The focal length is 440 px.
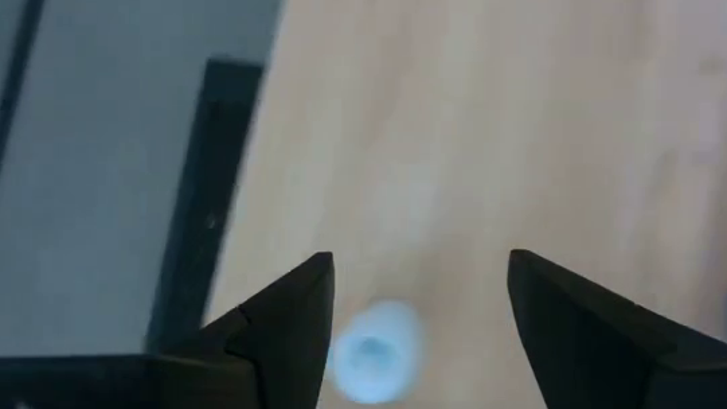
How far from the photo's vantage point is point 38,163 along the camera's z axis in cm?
112.4

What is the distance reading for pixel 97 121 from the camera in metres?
1.11

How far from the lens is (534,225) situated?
9.78 inches

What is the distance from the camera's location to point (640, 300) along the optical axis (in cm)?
33.1

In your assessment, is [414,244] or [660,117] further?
[660,117]

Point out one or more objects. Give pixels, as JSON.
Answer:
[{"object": "pale-blue bottle", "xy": [375, 350]}]

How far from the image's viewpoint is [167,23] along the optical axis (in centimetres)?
110.2

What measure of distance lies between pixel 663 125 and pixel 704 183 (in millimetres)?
55

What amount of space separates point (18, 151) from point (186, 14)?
1.836 feet

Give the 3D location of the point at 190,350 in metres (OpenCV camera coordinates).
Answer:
(-0.024, 0.020, 0.062)

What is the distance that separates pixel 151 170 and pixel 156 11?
41.3 cm

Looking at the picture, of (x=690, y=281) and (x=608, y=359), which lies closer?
(x=608, y=359)

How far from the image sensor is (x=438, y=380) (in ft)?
0.79

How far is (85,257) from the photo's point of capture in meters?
1.07

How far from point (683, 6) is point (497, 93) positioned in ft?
0.76

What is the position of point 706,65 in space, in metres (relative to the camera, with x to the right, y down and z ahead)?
(0.278, -0.113, 0.336)

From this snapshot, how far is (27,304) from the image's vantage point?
3.575 ft

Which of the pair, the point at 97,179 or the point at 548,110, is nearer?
the point at 548,110
